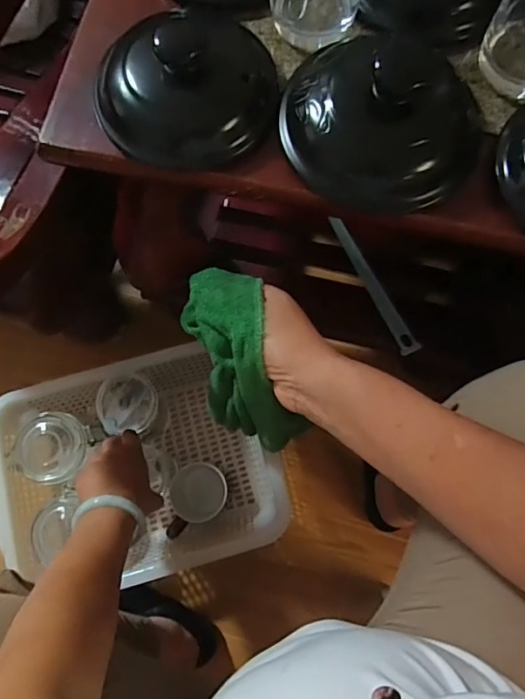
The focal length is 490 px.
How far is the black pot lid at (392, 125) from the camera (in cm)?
33.3
